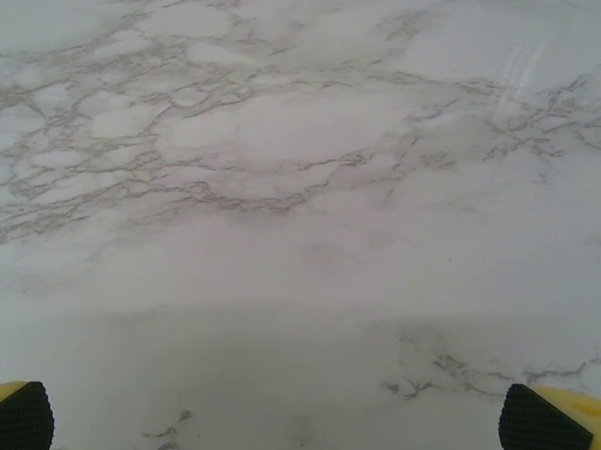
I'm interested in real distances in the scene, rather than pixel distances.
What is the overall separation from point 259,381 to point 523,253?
114 millimetres

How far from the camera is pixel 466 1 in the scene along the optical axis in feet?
1.033

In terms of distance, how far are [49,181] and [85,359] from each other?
89 millimetres

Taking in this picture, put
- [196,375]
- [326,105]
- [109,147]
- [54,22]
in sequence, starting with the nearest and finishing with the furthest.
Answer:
1. [196,375]
2. [109,147]
3. [326,105]
4. [54,22]

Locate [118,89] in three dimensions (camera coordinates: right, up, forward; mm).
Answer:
(-96, 72, 245)

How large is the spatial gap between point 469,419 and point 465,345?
0.025 m

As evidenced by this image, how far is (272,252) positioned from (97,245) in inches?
2.72

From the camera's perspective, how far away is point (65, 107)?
235mm

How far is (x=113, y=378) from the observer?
15.1 centimetres

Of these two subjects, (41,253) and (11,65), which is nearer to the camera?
(41,253)

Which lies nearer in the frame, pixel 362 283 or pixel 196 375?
pixel 196 375

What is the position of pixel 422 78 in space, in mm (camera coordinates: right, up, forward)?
(65, 79, 259)

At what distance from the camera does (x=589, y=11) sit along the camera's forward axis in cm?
31.1

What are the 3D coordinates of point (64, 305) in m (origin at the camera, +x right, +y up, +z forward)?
(-0.086, -0.029, 0.166)

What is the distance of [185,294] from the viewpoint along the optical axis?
0.563ft

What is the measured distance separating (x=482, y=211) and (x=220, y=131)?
12.4cm

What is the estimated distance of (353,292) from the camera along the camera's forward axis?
17.5 cm

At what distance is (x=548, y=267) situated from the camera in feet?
0.609

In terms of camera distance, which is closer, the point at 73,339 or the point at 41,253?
the point at 73,339

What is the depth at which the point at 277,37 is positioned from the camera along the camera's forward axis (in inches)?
11.07

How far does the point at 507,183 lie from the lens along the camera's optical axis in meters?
0.213

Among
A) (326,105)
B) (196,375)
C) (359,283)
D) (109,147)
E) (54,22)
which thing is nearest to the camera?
(196,375)

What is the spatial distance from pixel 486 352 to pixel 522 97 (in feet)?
0.494
